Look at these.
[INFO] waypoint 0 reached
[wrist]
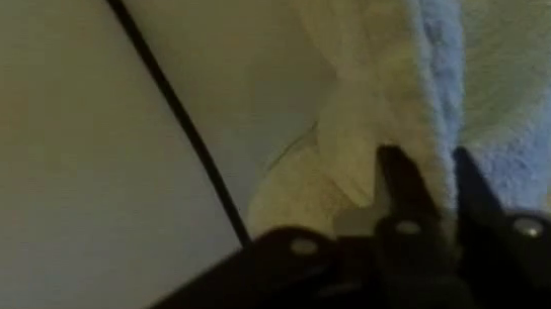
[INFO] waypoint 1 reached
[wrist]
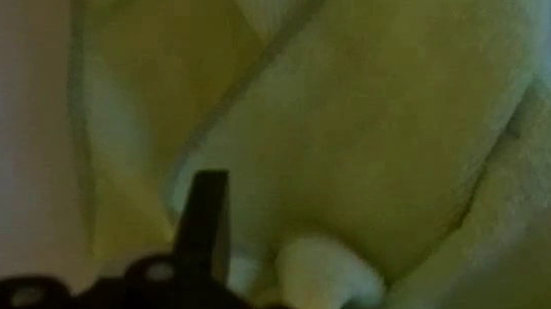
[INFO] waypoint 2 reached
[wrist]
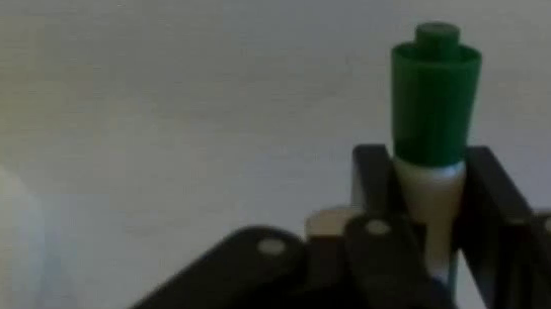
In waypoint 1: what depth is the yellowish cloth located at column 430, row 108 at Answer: Relative to the camera, the yellowish cloth located at column 430, row 108 sits at a depth of 21.2 centimeters.
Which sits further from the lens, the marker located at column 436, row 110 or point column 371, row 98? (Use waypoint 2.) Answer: From the camera's viewpoint, the farther of point column 371, row 98 and the marker located at column 436, row 110 is point column 371, row 98.
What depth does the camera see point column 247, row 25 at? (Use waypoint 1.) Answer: Point column 247, row 25 is at a depth of 23.0 centimeters.
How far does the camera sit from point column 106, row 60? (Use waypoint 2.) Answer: As far as I can tell, point column 106, row 60 is 24.5 centimeters from the camera.
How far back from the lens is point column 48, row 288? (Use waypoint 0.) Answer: The photo places point column 48, row 288 at a depth of 45.0 centimeters.
